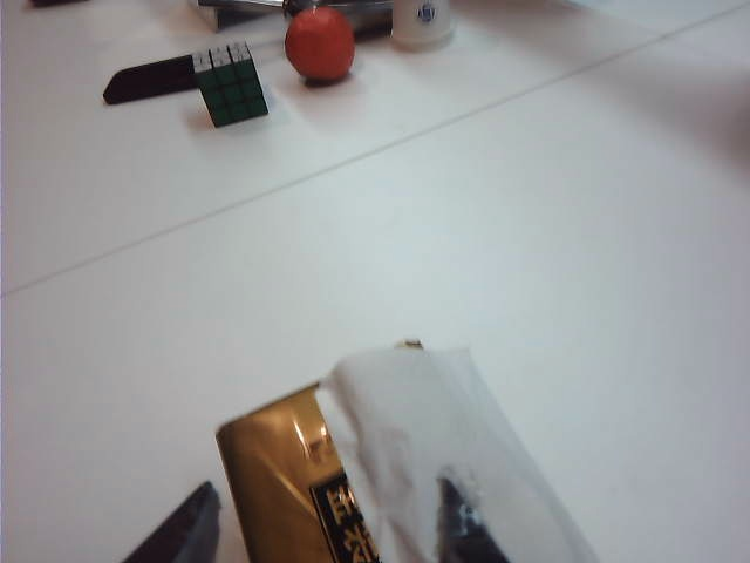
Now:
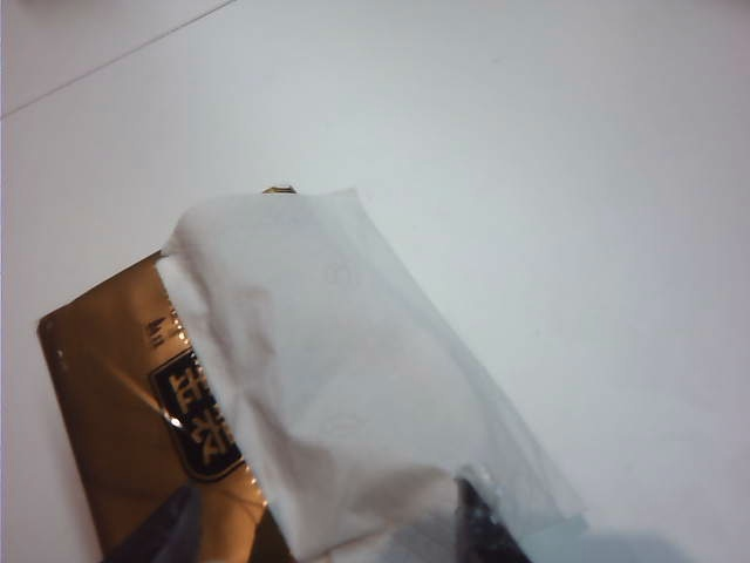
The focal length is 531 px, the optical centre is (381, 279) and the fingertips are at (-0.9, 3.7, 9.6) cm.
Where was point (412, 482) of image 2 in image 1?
out of view
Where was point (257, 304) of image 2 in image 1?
[399, 444]
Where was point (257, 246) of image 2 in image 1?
[398, 395]
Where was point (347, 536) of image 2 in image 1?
out of view
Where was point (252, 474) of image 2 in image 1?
out of view
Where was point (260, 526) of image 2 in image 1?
out of view
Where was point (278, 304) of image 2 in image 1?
[416, 446]
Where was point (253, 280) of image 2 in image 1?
[397, 424]
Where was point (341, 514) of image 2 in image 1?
out of view
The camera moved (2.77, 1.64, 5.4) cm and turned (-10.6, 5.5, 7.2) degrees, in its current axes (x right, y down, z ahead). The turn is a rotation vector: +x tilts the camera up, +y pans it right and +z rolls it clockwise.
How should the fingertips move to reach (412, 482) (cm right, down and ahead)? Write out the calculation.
In image 1: out of view, so can't triangulate
Depth ≈ 12.0 cm
Right of the camera = (x - centre x) × depth / focal length = (412 - 381) × 12.0 / 531 = 0.7 cm
Down from the camera = (y - centre y) × depth / focal length = (482 - 279) × 12.0 / 531 = 4.6 cm
Offset = (right, down, depth) - fingertips = (0.7, 4.6, 12.0) - (-0.9, 3.7, 9.6) = (1.6, 0.9, 2.4) cm
Is that point where the fingertips would close? no
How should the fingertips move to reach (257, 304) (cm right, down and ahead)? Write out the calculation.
In image 1: (399, 444)
Lens distortion: small
With the camera's turn undone = (399, 444) rotated by (10.6, -5.5, -7.2) degrees = (362, 341)
Parallax in x = 362 - 257 = 105 px
Pixels from centre = 362 - 381 = -19 px
Depth = (focal length × move right - pixels from centre × move ahead) / parallax = (531 × 2.77 - (-19) × 5.4) / 105 = (1470.87 - (-102.6)) / 105 = 1573.47 / 105 = 15.0 cm
Right of the camera = (x - centre x) × depth / focal length = (257 - 381) × 15.0 / 531 = -3.5 cm
Down from the camera = (y - centre y) × depth / focal length = (304 - 279) × 15.0 / 531 = 0.7 cm
Offset = (right, down, depth) - fingertips = (-3.5, 0.7, 15.0) - (-0.9, 3.7, 9.6) = (-2.6, -3.0, 5.4) cm
Is that point where the fingertips would close? no
